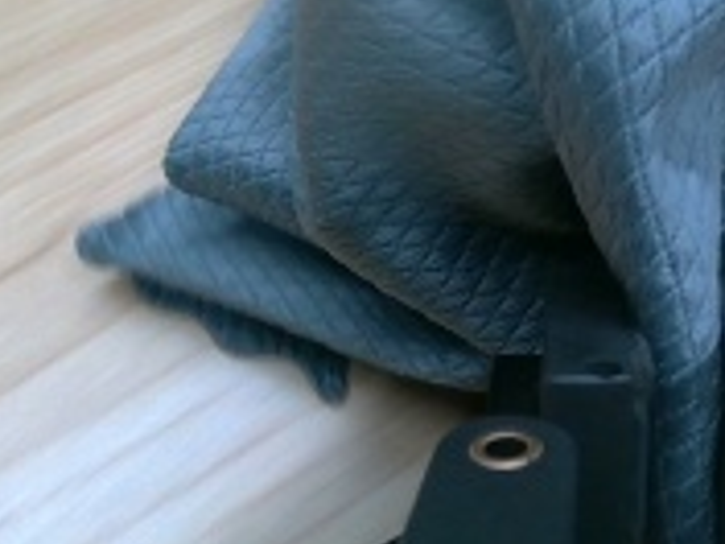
The spot at (166, 422) is at a depth of 12.7 cm.
Measured from the camera, the spot at (595, 47) is 7.3 cm away.
The real-world distance between the spot at (67, 513) and the spot at (348, 381) is approximately 3.7 cm.
The actual distance between the spot at (595, 47) and the spot at (166, 422) is close to 8.0 cm.
Seen from the camera, the spot at (673, 471) lies at a depth of 7.9 cm.
Looking through the camera, the spot at (175, 117) is about 15.0 cm away.
